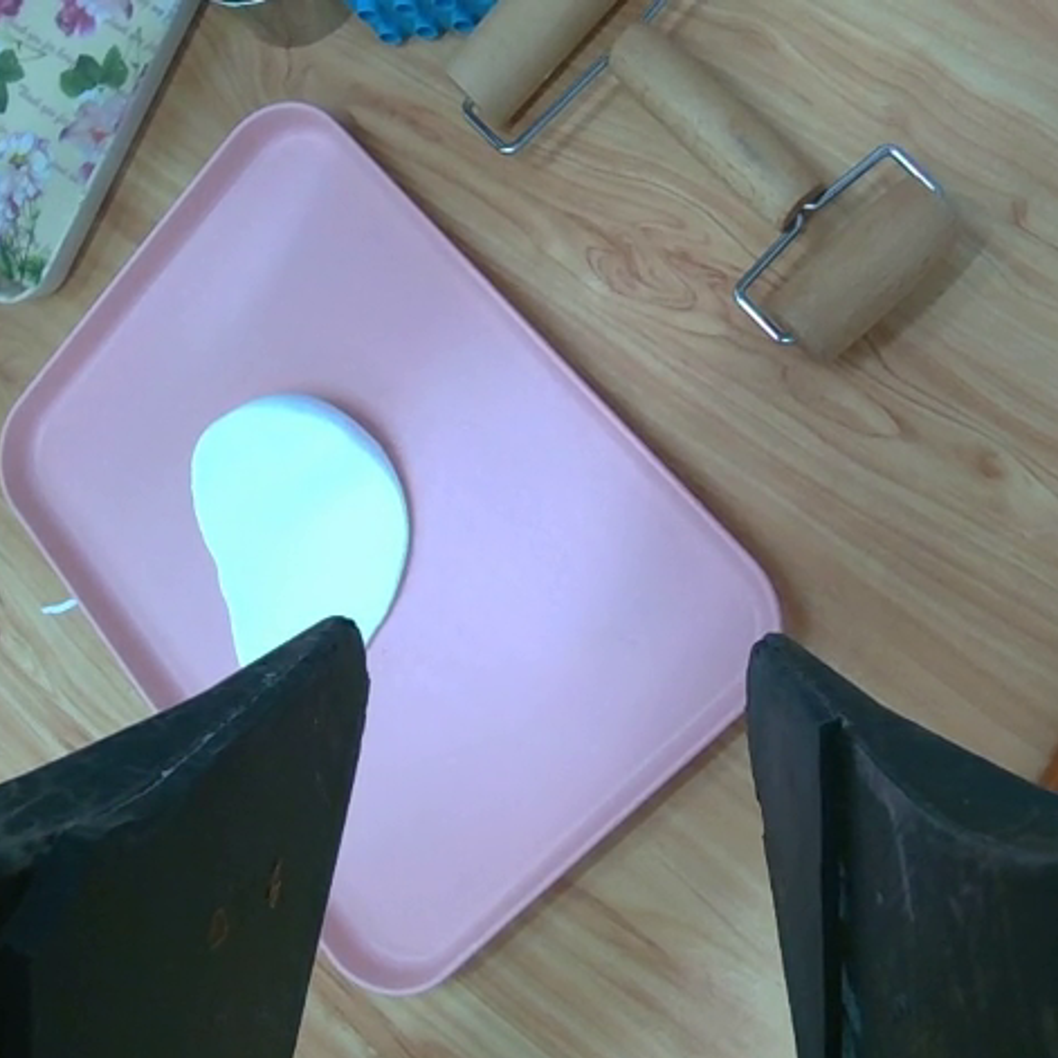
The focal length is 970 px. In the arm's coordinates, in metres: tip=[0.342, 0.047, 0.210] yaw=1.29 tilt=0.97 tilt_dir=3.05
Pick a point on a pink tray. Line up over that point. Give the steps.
Pink tray: at (582, 612)
Going straight down, the gripper lands at: (725, 622)
Offset right in the image ~ -0.052 m
Offset up in the image ~ 0.004 m
Image right, in the arm's axes = (cos(yaw), sin(yaw)) = (cos(1.29), sin(1.29)) = (0.277, 0.961)
Image up, in the arm's axes = (-sin(yaw), cos(yaw)) = (-0.961, 0.277)
Move = offset right * image right + offset up * image up = -0.052 * (0.277, 0.961) + 0.004 * (-0.961, 0.277) = (-0.018, -0.049) m
Goal = tip + move = (0.342, 0.047) + (-0.018, -0.049) = (0.324, -0.002) m
Distance to move = sqrt((-0.018)**2 + (-0.049)**2) = 0.052 m
Already lined up (within 0.02 m)? 0.052 >= 0.02, so no
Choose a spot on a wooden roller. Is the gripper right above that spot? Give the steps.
Wooden roller: at (511, 55)
Going straight down, the gripper lands at: (725, 622)
Offset right in the image ~ -0.071 m
Offset up in the image ~ 0.201 m
Image right, in the arm's axes = (cos(yaw), sin(yaw)) = (cos(1.29), sin(1.29)) = (0.277, 0.961)
Image up, in the arm's axes = (-sin(yaw), cos(yaw)) = (-0.961, 0.277)
Move = offset right * image right + offset up * image up = -0.071 * (0.277, 0.961) + 0.201 * (-0.961, 0.277) = (-0.213, -0.013) m
Goal = tip + move = (0.342, 0.047) + (-0.213, -0.013) = (0.129, 0.034) m
Distance to move = sqrt((-0.213)**2 + (-0.013)**2) = 0.213 m
Lined up (within 0.02 m)? 0.213 >= 0.02, so no
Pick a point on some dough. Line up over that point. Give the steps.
Dough: at (299, 495)
Going straight down, the gripper lands at: (725, 622)
Offset right in the image ~ -0.165 m
Offset up in the image ~ 0.049 m
Image right, in the arm's axes = (cos(yaw), sin(yaw)) = (cos(1.29), sin(1.29)) = (0.277, 0.961)
Image up, in the arm's axes = (-sin(yaw), cos(yaw)) = (-0.961, 0.277)
Move = offset right * image right + offset up * image up = -0.165 * (0.277, 0.961) + 0.049 * (-0.961, 0.277) = (-0.093, -0.145) m
Goal = tip + move = (0.342, 0.047) + (-0.093, -0.145) = (0.249, -0.098) m
Distance to move = sqrt((-0.093)**2 + (-0.145)**2) = 0.172 m
Already lined up (within 0.02 m)? 0.172 >= 0.02, so no
